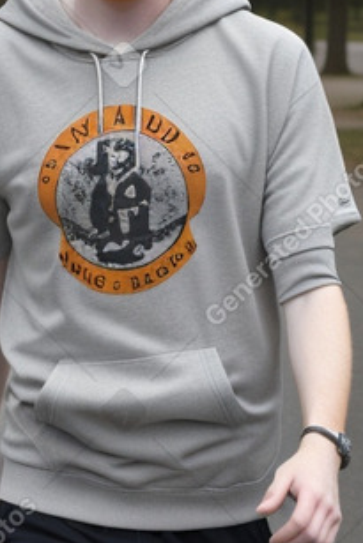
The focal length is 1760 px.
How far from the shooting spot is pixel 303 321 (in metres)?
2.73

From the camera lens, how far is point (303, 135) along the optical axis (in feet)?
9.24

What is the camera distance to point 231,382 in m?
2.81

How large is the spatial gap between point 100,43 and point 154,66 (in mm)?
99

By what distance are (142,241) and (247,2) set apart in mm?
487

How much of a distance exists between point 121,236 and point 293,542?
60 centimetres

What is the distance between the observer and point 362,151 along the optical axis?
23.8 metres

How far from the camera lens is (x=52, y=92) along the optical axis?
2880 mm

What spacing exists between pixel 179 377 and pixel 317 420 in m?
0.27

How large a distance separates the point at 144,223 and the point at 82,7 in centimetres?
42

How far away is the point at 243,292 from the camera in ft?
9.44

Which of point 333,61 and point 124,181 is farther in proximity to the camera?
point 333,61

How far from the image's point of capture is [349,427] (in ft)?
25.0

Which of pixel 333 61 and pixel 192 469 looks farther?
pixel 333 61

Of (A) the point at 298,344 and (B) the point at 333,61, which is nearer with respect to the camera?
(A) the point at 298,344

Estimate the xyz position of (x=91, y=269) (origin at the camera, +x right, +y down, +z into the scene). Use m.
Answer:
(-0.14, 0.00, 2.78)

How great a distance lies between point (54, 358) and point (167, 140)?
1.30 feet

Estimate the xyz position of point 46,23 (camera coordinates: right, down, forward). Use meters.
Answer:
(-0.22, -0.41, 2.92)

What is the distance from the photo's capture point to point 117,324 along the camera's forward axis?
278 centimetres

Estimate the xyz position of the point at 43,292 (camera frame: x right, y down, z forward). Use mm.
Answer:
(-223, 34, 2831)

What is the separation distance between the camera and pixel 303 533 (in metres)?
2.42
